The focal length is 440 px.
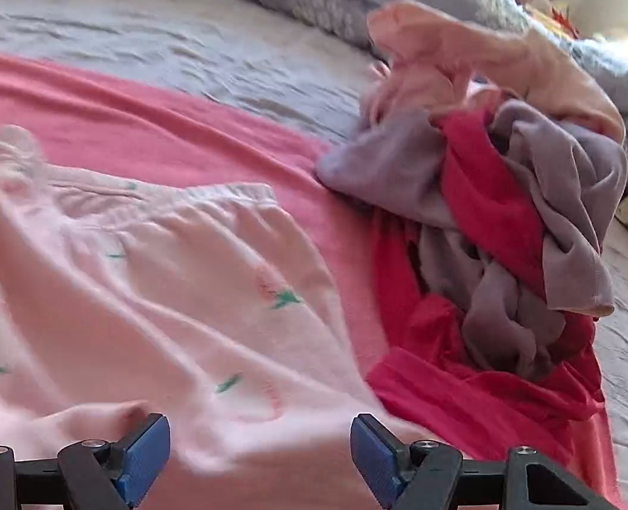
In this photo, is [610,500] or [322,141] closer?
[610,500]

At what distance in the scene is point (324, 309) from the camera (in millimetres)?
287

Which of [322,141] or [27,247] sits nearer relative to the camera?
[27,247]

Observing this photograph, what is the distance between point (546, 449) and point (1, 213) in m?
0.345

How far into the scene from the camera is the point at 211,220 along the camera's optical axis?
0.938 feet

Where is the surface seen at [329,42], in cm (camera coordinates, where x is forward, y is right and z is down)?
(74.7, 3.7, -38.8)

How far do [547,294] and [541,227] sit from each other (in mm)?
49

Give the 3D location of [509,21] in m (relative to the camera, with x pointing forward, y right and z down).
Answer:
(0.749, 0.402, -0.480)

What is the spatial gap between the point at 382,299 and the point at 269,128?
0.226 metres

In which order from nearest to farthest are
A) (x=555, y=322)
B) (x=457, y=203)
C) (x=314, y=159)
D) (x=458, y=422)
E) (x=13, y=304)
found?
1. (x=13, y=304)
2. (x=458, y=422)
3. (x=555, y=322)
4. (x=457, y=203)
5. (x=314, y=159)

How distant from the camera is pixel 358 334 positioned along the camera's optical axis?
308mm

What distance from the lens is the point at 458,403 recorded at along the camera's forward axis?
0.241m

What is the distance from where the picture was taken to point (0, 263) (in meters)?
0.177

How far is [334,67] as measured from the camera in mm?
667

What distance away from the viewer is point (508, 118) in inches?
12.29

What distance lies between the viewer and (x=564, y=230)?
259 mm

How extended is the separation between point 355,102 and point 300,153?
204 mm

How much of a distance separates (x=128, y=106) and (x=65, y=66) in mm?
114

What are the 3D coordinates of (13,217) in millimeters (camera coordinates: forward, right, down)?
(188, -150, -24)

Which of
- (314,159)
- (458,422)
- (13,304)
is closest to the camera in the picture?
(13,304)

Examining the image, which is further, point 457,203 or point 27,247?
point 457,203

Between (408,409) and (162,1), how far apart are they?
0.724 metres

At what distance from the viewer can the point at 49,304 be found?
0.176m
